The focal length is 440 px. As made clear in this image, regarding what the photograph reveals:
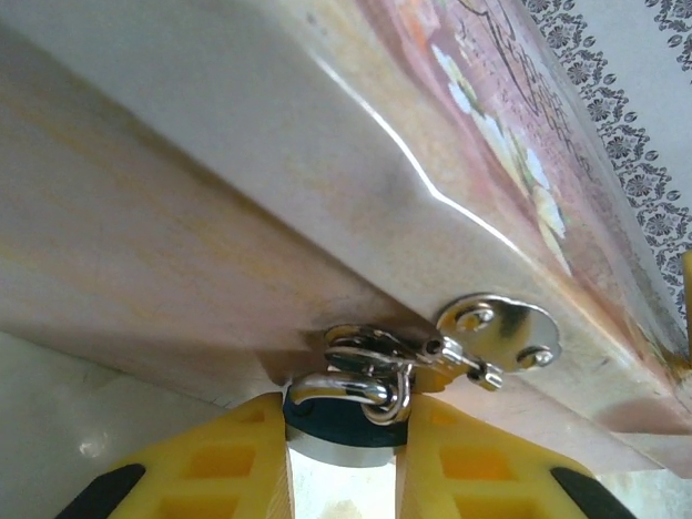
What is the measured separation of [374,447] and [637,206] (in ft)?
2.182

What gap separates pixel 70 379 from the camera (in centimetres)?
8.5

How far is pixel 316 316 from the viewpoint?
67mm

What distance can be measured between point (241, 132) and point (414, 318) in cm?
3.9

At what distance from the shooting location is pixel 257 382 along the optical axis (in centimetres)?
9.1

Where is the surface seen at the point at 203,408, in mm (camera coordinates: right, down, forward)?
(-34, 36, 103)

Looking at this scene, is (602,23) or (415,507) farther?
(602,23)

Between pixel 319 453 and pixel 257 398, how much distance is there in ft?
0.053

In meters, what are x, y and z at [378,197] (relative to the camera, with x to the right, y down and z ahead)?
(0.003, -0.006, 0.044)

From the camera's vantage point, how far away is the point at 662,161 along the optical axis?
578 mm

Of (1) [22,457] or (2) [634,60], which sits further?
(2) [634,60]

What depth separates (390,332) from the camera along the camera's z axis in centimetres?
6.9

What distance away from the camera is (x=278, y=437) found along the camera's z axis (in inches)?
2.86

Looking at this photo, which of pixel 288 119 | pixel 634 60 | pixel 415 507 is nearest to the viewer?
pixel 288 119

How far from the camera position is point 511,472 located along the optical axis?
0.211 feet

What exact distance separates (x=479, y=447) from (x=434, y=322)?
0.087 ft

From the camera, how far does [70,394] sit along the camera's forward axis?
0.084m

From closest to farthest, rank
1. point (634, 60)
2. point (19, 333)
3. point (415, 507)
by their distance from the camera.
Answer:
1. point (415, 507)
2. point (19, 333)
3. point (634, 60)

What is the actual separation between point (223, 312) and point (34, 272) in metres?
0.028

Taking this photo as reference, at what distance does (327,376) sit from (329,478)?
0.065 metres

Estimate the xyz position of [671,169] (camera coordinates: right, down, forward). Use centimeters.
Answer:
(43.0, -11.9, 57.4)

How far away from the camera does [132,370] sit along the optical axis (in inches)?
3.58
